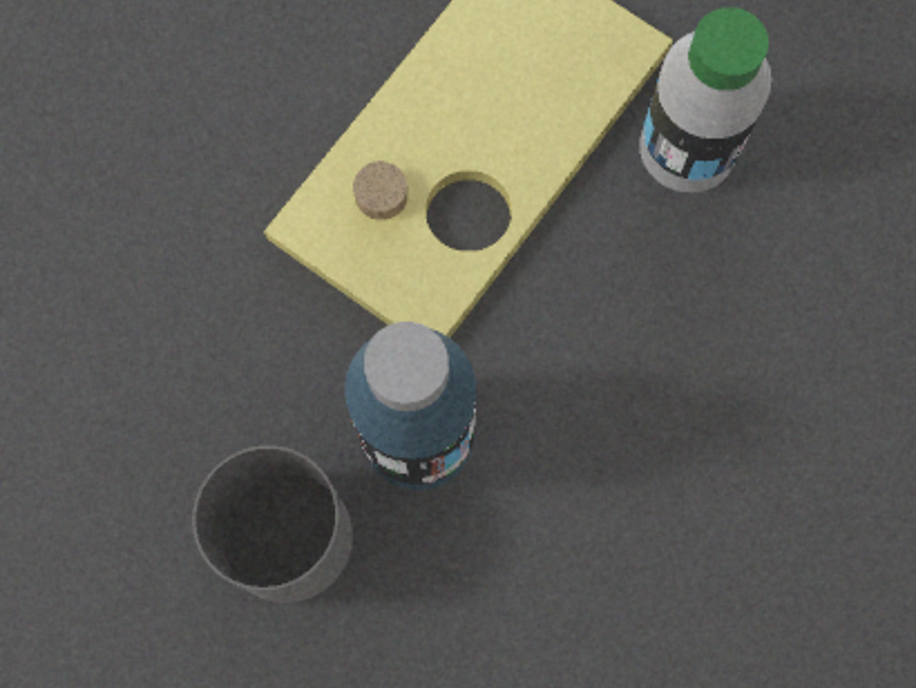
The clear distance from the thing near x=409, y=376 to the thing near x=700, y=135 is 0.142 m.
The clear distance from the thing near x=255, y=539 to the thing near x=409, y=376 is 0.020 m.
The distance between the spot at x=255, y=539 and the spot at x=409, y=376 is 0.146 m.
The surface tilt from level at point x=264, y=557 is 0 degrees.
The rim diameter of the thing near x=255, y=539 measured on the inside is 0.055 m.
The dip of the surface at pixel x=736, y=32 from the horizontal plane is 0 degrees.
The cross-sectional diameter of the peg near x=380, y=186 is 0.025 m.
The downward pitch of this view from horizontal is 74 degrees.
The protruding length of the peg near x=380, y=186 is 0.010 m.
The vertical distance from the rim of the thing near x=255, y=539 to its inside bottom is 0.058 m.
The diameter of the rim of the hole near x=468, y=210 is 0.040 m.
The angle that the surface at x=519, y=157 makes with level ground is 0 degrees.
